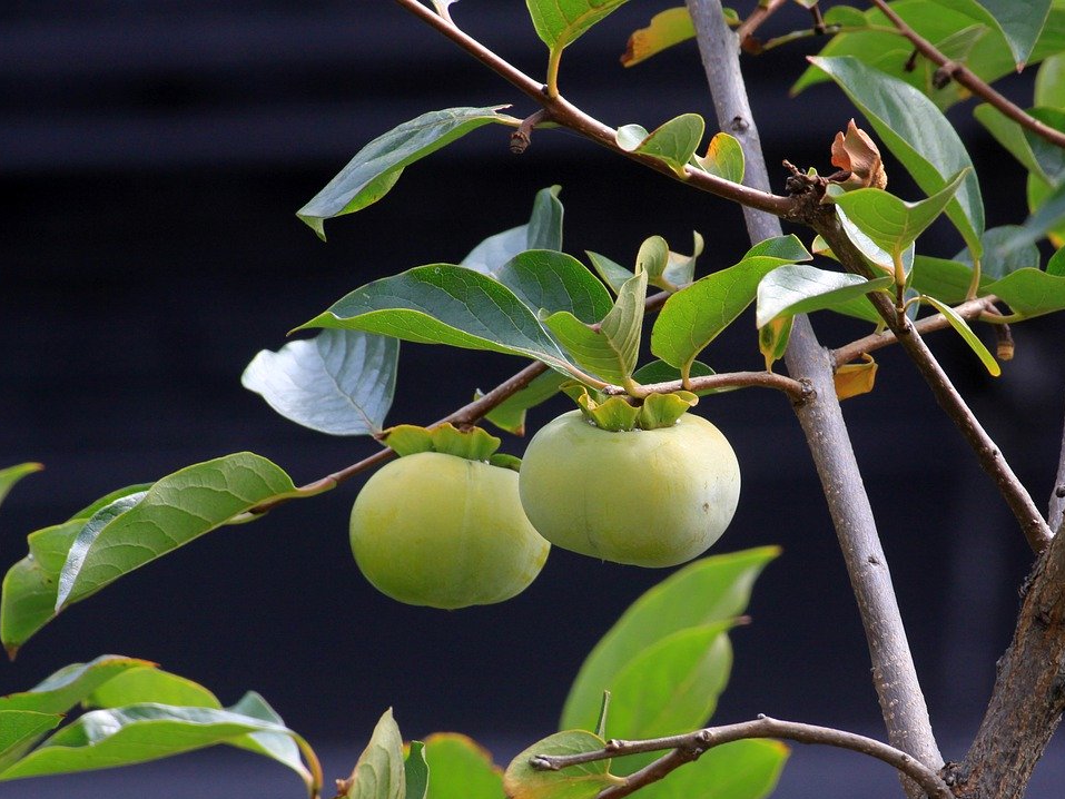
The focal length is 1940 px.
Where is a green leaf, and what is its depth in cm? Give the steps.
Position in the image: (445, 313)
Endpoints: (308, 321), (564, 355)
Apparent size = √((564 − 308)² + (355 − 321)²) = 258 px
Physical size ≈ 7.7 cm
Distance = focal length × physical size / apparent size = 1940 × 7.7 / 258 = 57.9 cm
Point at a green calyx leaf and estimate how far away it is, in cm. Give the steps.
Position in the image: (442, 441)
Endpoints: (384, 436), (501, 445)
Apparent size = √((501 − 384)² + (445 − 436)²) = 117 px
Physical size ≈ 4.1 cm
Distance = focal length × physical size / apparent size = 1940 × 4.1 / 117 = 68.0 cm
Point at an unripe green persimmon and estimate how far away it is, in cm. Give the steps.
Position in the image: (630, 487)
Endpoints: (522, 485), (736, 493)
Apparent size = √((736 − 522)² + (493 − 485)²) = 214 px
Physical size ≈ 6.6 cm
Distance = focal length × physical size / apparent size = 1940 × 6.6 / 214 = 59.8 cm
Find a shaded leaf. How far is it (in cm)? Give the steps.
Position in the image: (391, 161)
Endpoints: (299, 218), (503, 106)
Apparent size = √((503 − 299)² + (218 − 106)²) = 233 px
Physical size ≈ 6.9 cm
Distance = focal length × physical size / apparent size = 1940 × 6.9 / 233 = 57.5 cm
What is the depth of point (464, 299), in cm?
57.7
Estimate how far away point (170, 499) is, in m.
0.623
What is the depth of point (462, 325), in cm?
57.3
